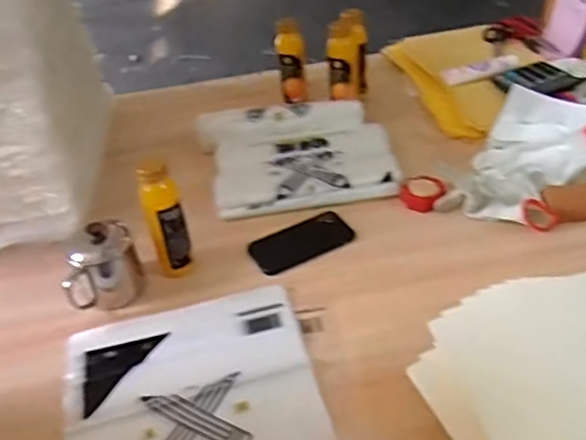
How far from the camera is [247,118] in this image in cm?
108.2

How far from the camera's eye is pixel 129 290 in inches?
32.97

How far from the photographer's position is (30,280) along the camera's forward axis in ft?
3.048

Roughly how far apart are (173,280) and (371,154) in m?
0.379

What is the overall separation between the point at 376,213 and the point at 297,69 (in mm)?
360

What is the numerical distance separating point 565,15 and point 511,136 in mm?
416

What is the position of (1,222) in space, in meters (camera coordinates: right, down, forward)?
(-0.427, 0.004, 0.909)

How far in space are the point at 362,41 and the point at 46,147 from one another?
0.573 m

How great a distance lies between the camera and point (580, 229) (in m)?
0.852

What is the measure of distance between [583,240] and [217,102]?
71.0cm

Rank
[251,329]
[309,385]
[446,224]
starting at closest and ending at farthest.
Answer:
[309,385] < [251,329] < [446,224]

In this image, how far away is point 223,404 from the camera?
27.18 inches

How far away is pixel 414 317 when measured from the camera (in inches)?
30.00

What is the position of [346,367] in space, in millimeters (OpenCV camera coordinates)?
(62, 170, 713)

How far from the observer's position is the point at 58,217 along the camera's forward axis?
933 millimetres

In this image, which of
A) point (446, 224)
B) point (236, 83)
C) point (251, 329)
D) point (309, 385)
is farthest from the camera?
point (236, 83)

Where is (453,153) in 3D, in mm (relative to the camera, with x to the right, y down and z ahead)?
(265, -109, 1014)

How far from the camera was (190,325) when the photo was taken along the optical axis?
2.588 ft

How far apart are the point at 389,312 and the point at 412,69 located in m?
0.646

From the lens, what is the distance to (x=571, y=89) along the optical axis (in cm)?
104.9

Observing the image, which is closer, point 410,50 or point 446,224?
point 446,224

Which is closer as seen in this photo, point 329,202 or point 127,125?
point 329,202

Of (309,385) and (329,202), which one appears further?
(329,202)
